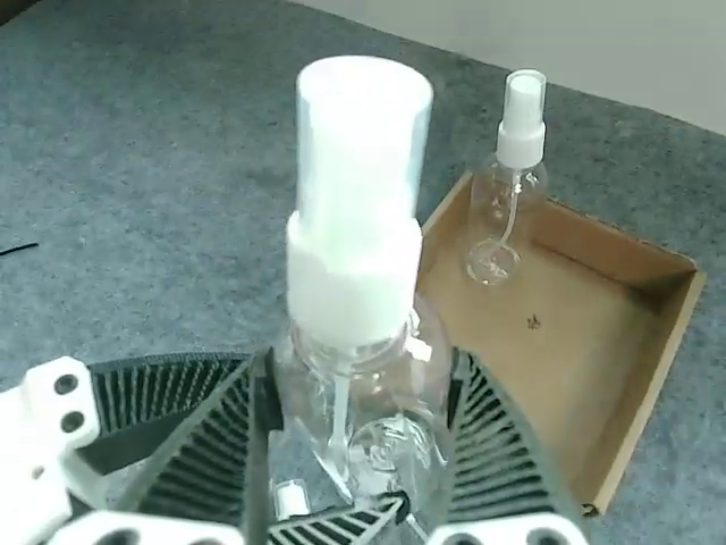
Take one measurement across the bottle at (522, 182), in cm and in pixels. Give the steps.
Real size ≈ 3.5 cm
Edge pixels: (482, 168), (546, 190)
Apparent size = √((546 - 482)² + (190 - 168)²) = 68 px
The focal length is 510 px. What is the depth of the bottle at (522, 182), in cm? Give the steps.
Distance = focal length · real size / apparent size = 510 · 3.5 / 68 = 26.2 cm
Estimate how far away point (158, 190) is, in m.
0.407
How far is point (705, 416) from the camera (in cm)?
28.7
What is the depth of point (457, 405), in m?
0.102
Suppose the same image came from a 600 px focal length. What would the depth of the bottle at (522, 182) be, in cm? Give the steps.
Distance = focal length · real size / apparent size = 600 · 3.5 / 68 = 30.9 cm
